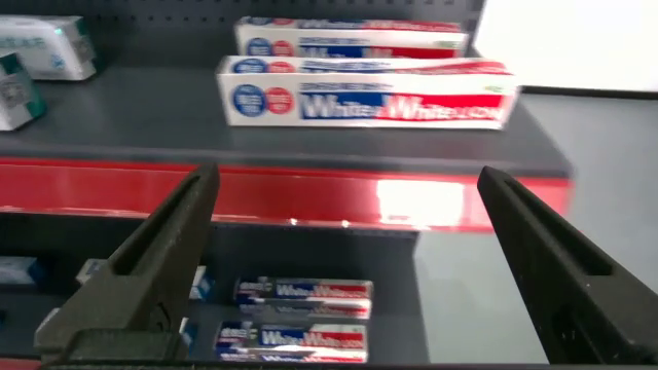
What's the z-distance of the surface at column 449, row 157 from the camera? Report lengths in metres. 0.230 metres.
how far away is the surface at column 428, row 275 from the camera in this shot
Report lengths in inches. 47.0 inches.
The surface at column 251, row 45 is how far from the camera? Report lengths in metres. 0.318 metres.
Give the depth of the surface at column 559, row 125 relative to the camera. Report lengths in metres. 1.715 metres.
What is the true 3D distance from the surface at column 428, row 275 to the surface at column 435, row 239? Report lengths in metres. 0.160 metres.
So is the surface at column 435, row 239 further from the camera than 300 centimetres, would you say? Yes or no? No.
